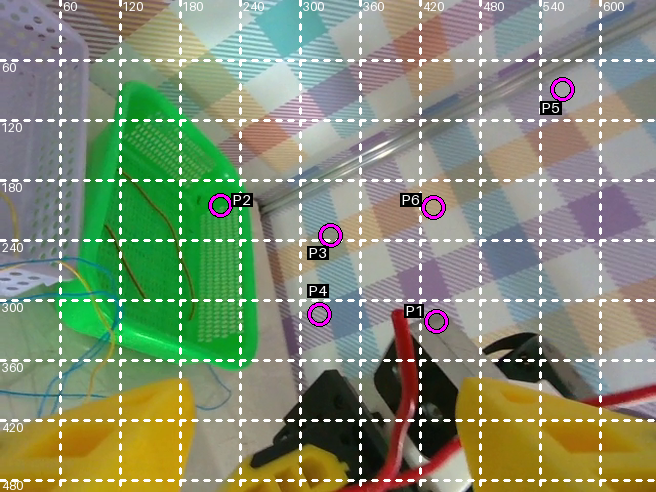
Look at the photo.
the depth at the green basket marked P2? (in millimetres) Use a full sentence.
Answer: Measured from the camera, the green basket marked P2 is 697mm away.
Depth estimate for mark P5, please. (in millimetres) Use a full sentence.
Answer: Mark P5 sits 822mm from the camera.
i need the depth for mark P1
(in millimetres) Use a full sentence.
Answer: In camera coordinates, mark P1 has a depth of 158mm.
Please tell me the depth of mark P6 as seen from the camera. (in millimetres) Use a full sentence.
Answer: In this image, the depth of mark P6 is roughly 871mm.
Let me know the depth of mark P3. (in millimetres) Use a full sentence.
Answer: By my estimate, mark P3 is 962mm from the camera.
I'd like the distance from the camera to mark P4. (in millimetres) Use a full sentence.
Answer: The distance from the camera to mark P4 is 910mm.
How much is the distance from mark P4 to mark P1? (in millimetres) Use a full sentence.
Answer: From mark P4 to mark P1 it is 764mm.
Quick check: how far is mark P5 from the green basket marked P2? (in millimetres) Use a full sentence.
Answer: distance from mark P5 to the green basket marked P2 is roughly 727mm
